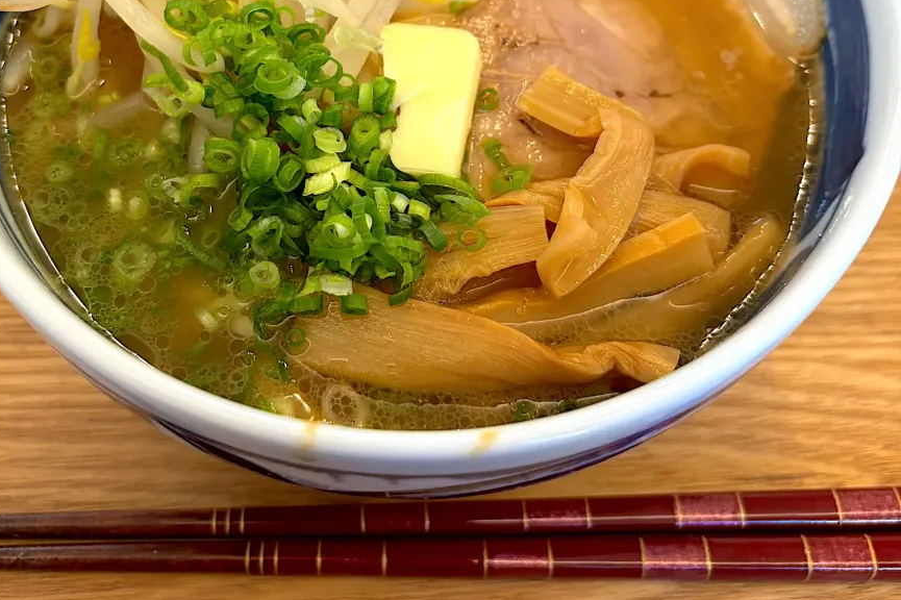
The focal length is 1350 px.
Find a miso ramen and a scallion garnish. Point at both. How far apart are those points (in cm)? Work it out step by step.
Miso ramen: at (410, 95), depth: about 27.0 cm
Scallion garnish: at (295, 164), depth: about 25.5 cm
Difference across the image: about 2.5 cm
Depth difference = 27.0 - 25.5 = 1.5 cm
Straight-line distance = sqrt(difference across the image^2 + depth difference^2) = sqrt(2.5^2 + 1.5^2) = 2.9 cm
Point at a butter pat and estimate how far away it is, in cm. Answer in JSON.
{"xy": [431, 95], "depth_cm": 27.0}
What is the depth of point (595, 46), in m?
0.296
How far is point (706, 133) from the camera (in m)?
0.289
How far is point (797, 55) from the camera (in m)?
0.293
